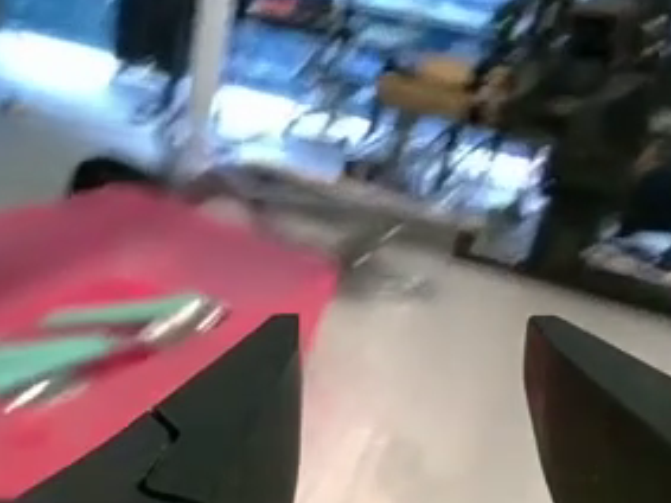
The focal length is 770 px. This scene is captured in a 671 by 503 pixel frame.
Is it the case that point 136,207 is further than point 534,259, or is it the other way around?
point 534,259

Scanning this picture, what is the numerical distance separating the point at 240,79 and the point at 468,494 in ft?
12.597

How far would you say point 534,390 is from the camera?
10.2 cm

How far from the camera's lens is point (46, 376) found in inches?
16.40

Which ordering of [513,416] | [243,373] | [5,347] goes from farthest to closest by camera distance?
1. [513,416]
2. [5,347]
3. [243,373]

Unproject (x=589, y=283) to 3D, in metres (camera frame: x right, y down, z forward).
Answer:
(0.245, 0.030, 0.741)

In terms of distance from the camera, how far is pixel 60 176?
3209 millimetres

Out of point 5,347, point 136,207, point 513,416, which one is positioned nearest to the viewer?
point 5,347

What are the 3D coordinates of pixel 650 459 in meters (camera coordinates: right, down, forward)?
(0.029, 0.019, 0.071)

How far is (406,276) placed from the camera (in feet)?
2.206

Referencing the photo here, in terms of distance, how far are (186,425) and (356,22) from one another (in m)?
3.977

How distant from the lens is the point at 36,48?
4367 mm

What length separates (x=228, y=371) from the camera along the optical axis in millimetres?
86

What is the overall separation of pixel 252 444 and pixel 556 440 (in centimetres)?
4.1

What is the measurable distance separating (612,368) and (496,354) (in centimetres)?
50.6

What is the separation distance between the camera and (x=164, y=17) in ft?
13.142

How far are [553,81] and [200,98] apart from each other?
328.1 cm

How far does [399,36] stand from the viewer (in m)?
3.834

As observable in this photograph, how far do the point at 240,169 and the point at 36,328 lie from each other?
394 mm

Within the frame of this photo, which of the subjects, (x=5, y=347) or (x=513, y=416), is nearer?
(x=5, y=347)

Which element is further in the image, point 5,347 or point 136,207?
point 136,207

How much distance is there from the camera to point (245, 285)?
526mm

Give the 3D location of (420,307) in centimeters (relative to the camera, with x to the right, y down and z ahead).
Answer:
(7.1, 4.5, 64.0)
